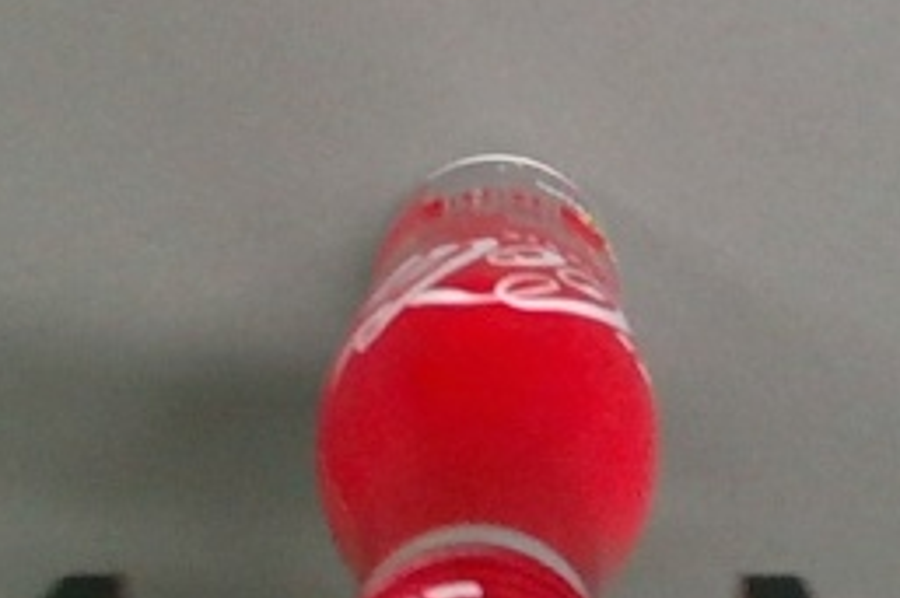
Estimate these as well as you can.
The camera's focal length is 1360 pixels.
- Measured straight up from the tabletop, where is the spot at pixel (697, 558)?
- 0.0 centimetres
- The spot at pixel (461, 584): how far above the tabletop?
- 17.7 centimetres
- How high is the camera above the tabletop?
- 29.9 centimetres
